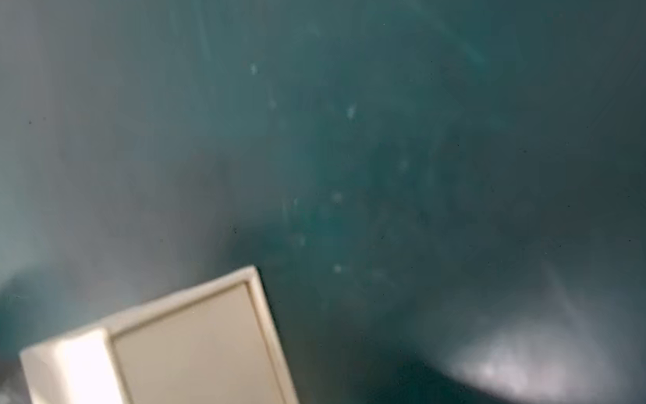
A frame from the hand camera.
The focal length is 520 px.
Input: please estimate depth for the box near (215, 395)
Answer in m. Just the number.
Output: 0.10
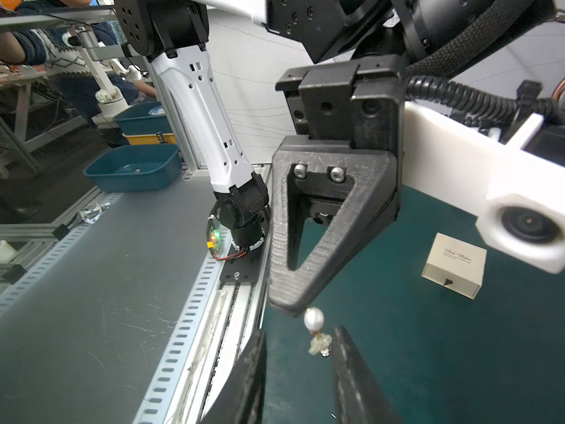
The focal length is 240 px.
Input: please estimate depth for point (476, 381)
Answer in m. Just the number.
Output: 0.31
